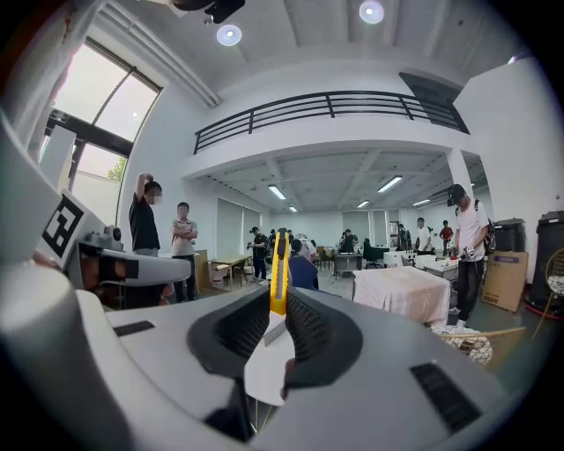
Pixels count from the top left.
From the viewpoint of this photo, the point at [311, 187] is 410 centimetres away.
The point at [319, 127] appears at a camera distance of 169 centimetres.
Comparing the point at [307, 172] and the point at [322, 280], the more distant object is the point at [322, 280].
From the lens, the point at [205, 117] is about 285 centimetres away.
